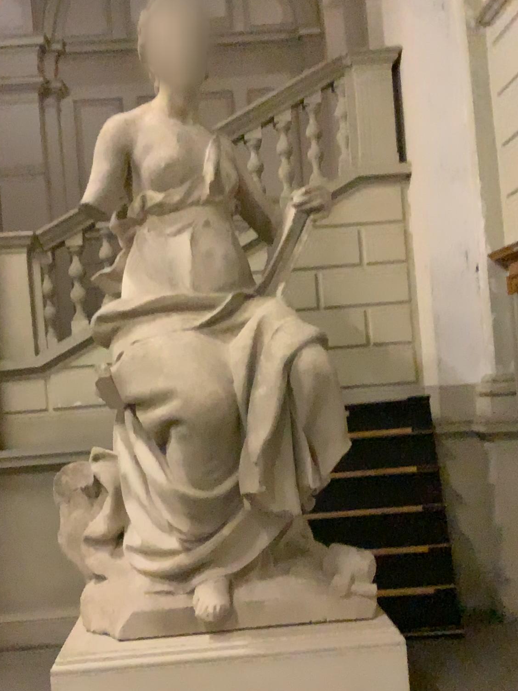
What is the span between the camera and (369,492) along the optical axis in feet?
15.7

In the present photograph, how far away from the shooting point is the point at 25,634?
4.71 meters

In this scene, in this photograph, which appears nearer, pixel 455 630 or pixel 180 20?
pixel 180 20

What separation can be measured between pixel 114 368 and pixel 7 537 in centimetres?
215

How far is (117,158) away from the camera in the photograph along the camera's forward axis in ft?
12.1

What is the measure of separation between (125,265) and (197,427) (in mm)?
1023

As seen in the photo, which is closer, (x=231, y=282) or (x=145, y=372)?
(x=145, y=372)

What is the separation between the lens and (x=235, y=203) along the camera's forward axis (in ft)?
13.4

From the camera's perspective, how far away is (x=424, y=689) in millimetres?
3773

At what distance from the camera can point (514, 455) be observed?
15.8 feet

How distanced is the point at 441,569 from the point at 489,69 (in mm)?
3222

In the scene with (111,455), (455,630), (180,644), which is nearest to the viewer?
(180,644)

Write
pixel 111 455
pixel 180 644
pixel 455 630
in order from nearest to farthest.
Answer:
pixel 180 644
pixel 111 455
pixel 455 630

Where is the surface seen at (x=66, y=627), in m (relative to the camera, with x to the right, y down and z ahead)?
(-1.27, 1.86, 4.76)

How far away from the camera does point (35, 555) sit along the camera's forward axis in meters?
4.87

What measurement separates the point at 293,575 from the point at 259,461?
2.37 feet

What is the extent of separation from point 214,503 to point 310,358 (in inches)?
30.3

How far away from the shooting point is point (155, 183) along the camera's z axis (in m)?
3.69

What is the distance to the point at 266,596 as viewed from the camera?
3418 mm

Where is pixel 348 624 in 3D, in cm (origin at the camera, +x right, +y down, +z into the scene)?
(42, 129, 340)

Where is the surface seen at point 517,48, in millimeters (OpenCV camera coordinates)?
(1562, -1795, 4553)

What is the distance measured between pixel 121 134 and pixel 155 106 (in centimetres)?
26
